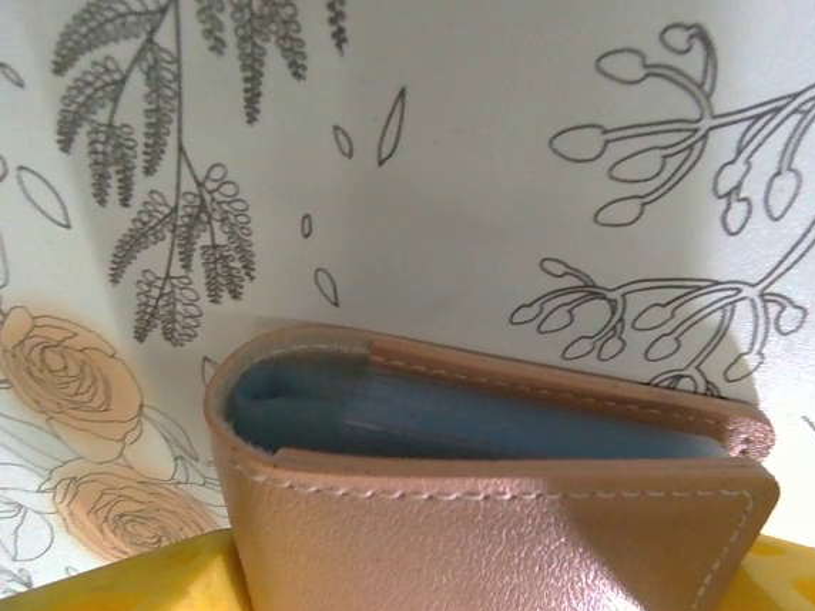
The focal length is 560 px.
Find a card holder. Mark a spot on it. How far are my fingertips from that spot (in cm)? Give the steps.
Where the fingertips would meet: pixel (467, 553), depth ≈ 9.3 cm
Card holder: pixel (453, 516), depth ≈ 6.4 cm
Ahead = object depth - fingertip depth = 6.4 - 9.3 = -2.9 cm
Right of the fingertips ≈ -0.2 cm
Down from the fingertips ≈ -1.6 cm
Total distance = √(ahead² + right² + down²) = √((-2.9)² + (-0.2)² + (-1.6)²) = 3.3 cm
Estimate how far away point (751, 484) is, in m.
0.063
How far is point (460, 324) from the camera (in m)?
0.078
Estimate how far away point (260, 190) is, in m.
0.071
